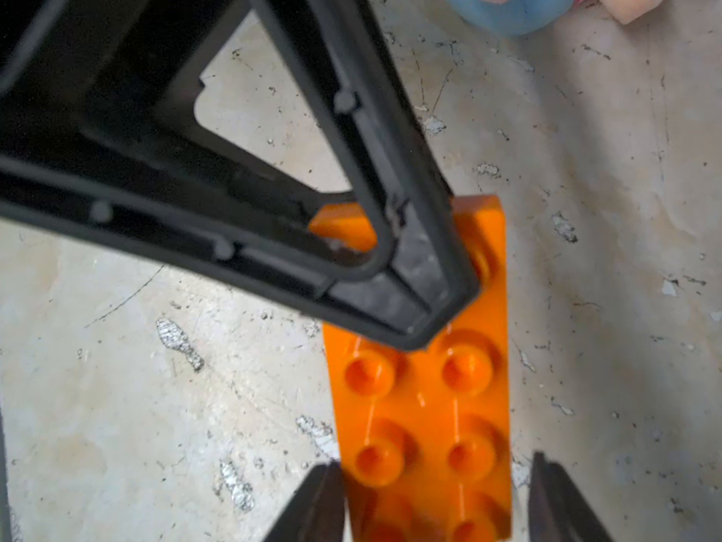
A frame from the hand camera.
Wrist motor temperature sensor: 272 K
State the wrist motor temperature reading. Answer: The wrist motor temperature reads 272 K.
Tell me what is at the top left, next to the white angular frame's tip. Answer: The frame is black, not white
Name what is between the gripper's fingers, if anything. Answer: An orange studded toy brick
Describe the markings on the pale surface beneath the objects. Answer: Scattered dark scratches, specks and chips
Need the farther of the spot at pixel (x=491, y=359) and the spot at pixel (x=619, y=386) from the camera. Answer: spot at pixel (x=619, y=386)
